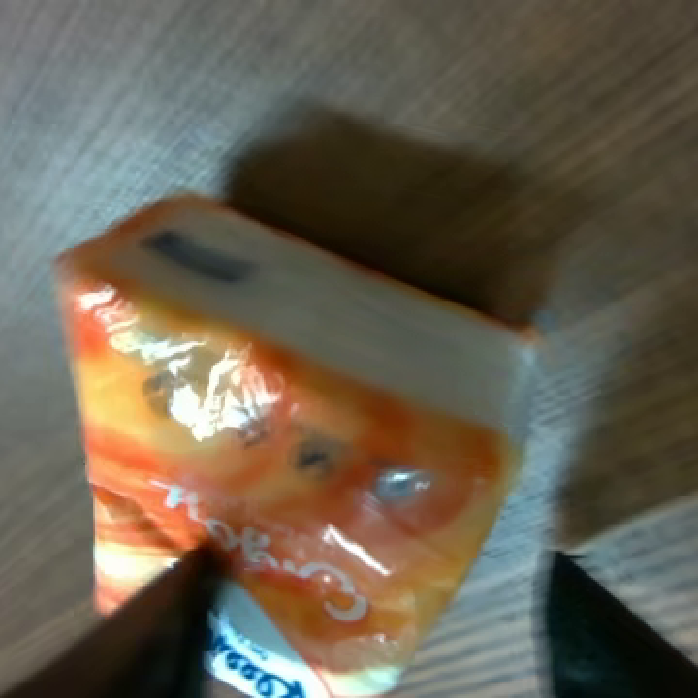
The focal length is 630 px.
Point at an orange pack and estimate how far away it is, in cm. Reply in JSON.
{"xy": [289, 446], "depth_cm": 6.7}
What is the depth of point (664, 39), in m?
0.062
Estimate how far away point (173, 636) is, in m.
0.073
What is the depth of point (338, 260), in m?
0.078
